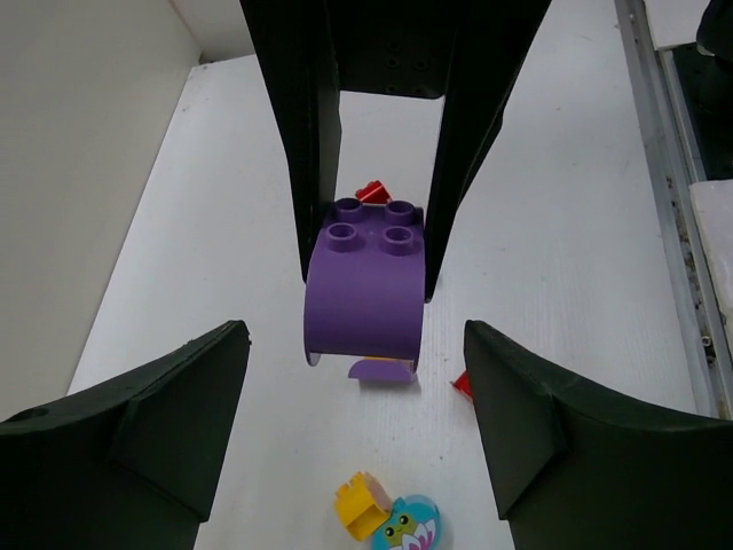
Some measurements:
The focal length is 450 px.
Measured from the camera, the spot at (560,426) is 74 mm away.
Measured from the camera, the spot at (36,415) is 75 mm away.
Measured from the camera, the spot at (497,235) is 499 mm away.
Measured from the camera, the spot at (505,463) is 103 mm away.
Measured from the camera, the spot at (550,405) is 78 mm away.
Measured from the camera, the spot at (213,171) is 675 mm away.
